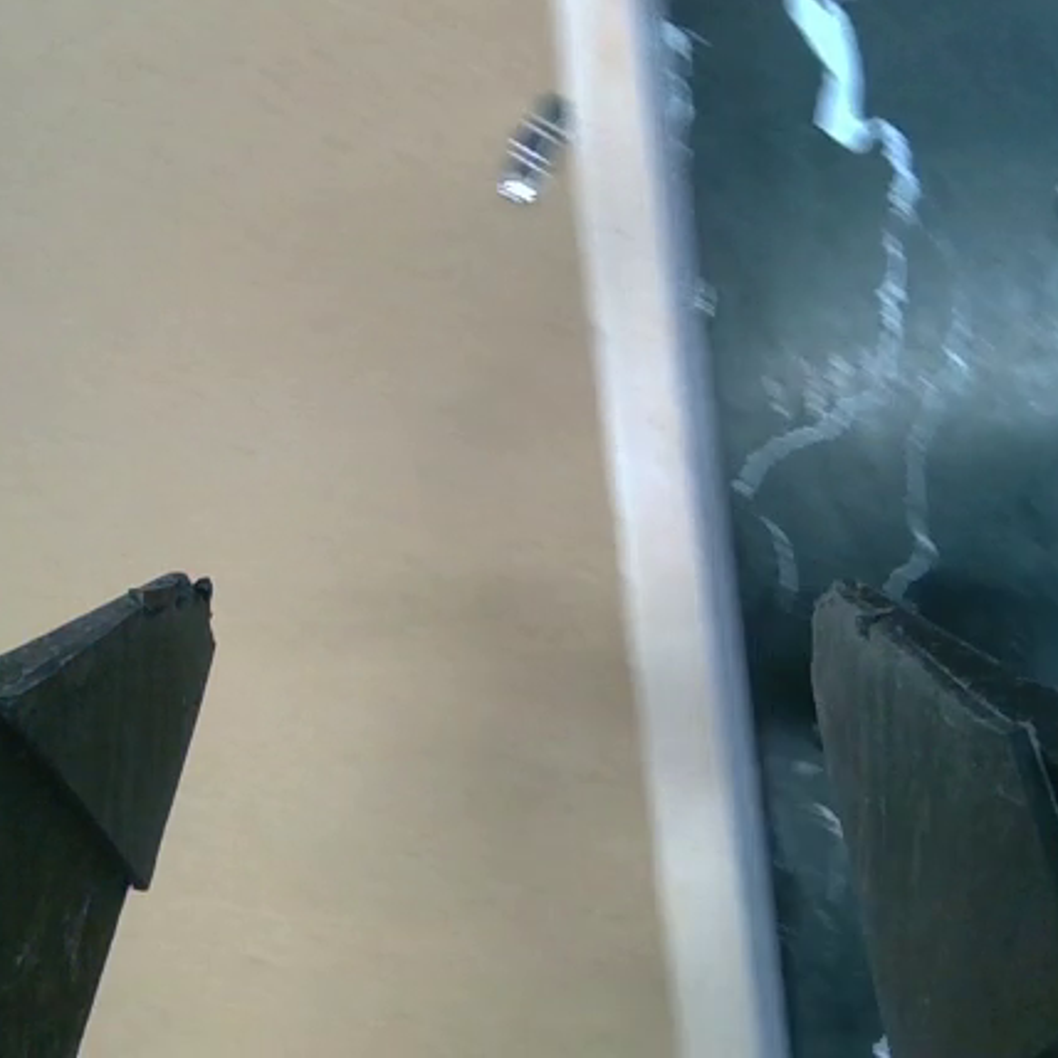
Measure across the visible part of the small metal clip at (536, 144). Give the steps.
Actual size ≈ 2.2 cm
Opposite edges: (510, 198), (560, 96)
Apparent size = √((560 - 510)² + (198 - 96)²) = 114 px
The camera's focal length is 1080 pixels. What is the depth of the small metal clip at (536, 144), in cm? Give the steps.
Distance from the camera = focal length × actual size / apparent size = 1080 × 2.2 / 114 = 20.8 cm
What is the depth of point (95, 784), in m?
0.111
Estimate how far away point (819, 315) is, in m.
0.202
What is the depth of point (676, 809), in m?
0.206
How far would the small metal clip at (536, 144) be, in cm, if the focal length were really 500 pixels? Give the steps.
Distance from the camera = focal length × actual size / apparent size = 500 × 2.2 / 114 = 9.6 cm
